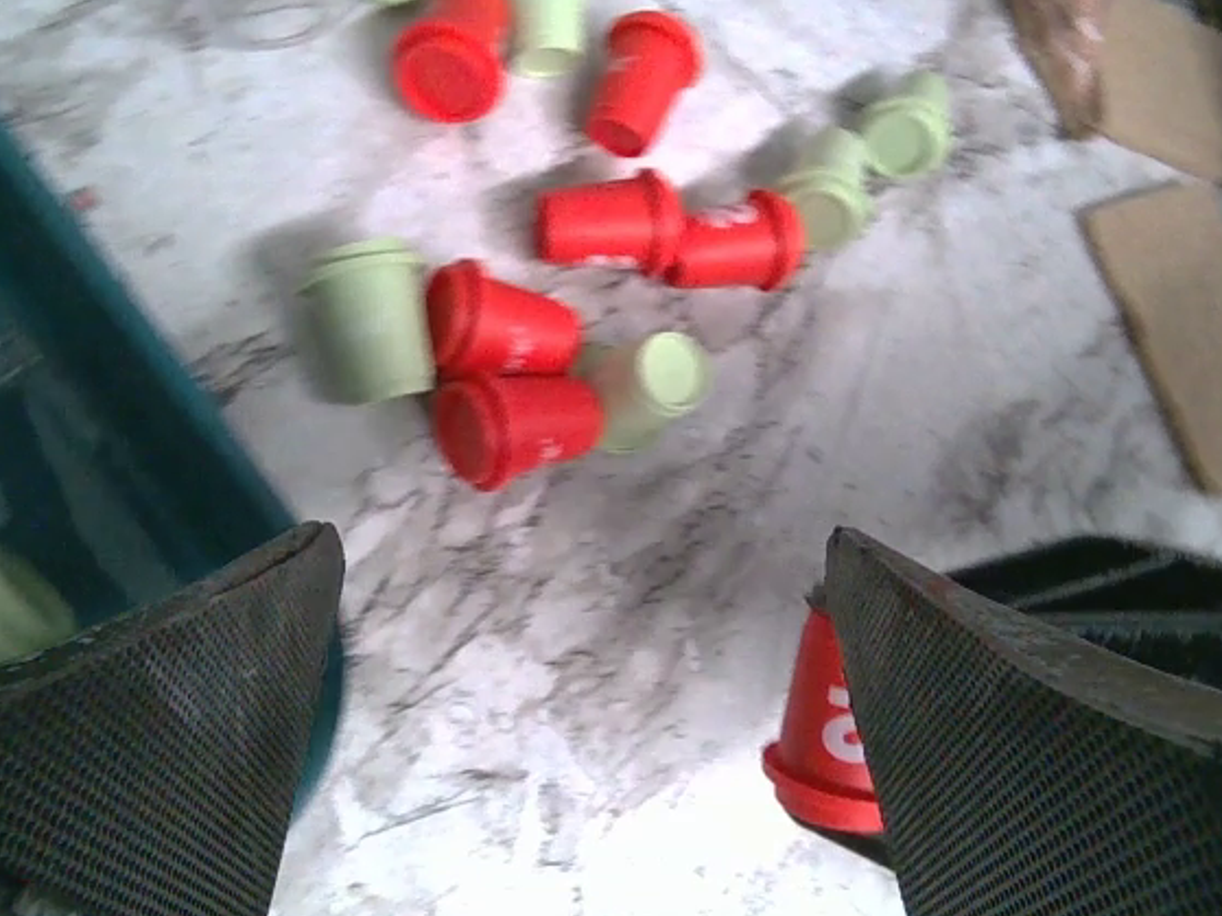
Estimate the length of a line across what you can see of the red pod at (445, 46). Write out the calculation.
True size ≈ 3.1 cm
Edge pixels: (399, 41), (499, 52)
Apparent size = √((499 − 399)² + (52 − 41)²) = 101 px
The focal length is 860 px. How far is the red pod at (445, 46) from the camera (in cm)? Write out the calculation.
Distance from the camera = focal length × true size / apparent size = 860 × 3.1 / 101 = 26.4 cm
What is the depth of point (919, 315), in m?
0.354
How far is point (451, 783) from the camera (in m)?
0.237
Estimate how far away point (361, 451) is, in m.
0.250
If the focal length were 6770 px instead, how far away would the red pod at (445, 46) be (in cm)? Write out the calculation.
Distance from the camera = focal length × true size / apparent size = 6770 × 3.1 / 101 = 207.8 cm
